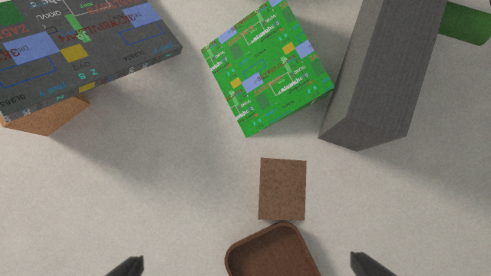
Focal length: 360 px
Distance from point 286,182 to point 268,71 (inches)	5.0
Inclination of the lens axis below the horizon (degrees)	83
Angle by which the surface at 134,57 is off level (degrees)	31
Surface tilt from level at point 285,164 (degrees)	19
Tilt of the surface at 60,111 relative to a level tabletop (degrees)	90
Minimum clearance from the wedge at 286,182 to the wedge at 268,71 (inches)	1.1
